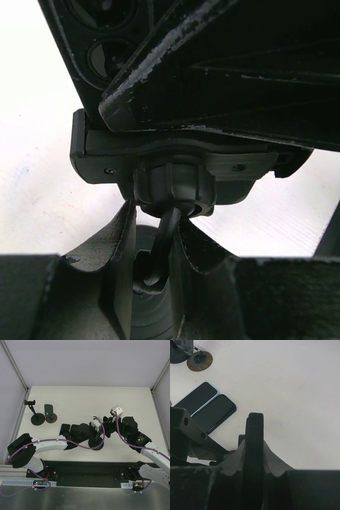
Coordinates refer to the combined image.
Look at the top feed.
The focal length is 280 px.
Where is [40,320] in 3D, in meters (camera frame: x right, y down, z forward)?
(-0.014, 0.016, 0.029)

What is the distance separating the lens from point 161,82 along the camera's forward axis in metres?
0.07

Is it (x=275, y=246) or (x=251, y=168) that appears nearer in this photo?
(x=251, y=168)

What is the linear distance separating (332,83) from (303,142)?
1.9 centimetres

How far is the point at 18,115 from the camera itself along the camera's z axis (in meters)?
0.30

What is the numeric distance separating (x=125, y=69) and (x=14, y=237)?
0.25 m

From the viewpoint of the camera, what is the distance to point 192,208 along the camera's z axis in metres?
0.11

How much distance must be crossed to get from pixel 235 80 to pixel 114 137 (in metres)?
0.05

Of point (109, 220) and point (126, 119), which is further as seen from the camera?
point (109, 220)

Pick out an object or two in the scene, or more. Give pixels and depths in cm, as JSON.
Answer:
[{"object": "phone stand", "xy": [173, 184], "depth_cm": 10.3}]

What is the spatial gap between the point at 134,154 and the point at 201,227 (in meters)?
0.20

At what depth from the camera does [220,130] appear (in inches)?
3.18

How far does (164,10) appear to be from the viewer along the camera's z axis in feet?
0.21

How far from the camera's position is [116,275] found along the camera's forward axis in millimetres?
42

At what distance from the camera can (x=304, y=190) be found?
12.42 inches

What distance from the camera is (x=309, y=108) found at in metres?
0.08

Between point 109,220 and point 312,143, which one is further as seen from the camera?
point 109,220

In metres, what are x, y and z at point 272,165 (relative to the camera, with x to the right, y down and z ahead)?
(0.040, -0.002, 0.111)
